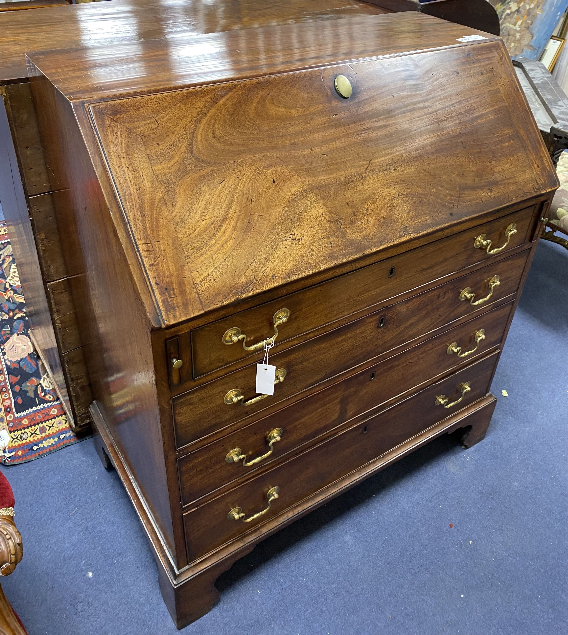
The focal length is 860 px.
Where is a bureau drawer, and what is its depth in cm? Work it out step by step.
Pixel: (340, 350)
Edges: (175, 426), (523, 266)
Apparent span = sqrt((523 - 175)^2 + (426 - 266)^2) = 383 px
Actual span ≈ 69.6 cm
Depth = focal length * actual span / apparent span = 860 * 69.6 / 383 = 156.3 cm
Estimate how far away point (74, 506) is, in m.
1.912
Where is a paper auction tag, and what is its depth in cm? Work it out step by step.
Pixel: (265, 372)
Edges: (264, 394), (269, 338)
Apparent span = sqrt((269 - 264)^2 + (394 - 338)^2) = 56 px
Actual span ≈ 9.5 cm
Depth = focal length * actual span / apparent span = 860 * 9.5 / 56 = 145.9 cm
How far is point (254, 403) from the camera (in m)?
1.500
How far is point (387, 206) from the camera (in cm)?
147.6
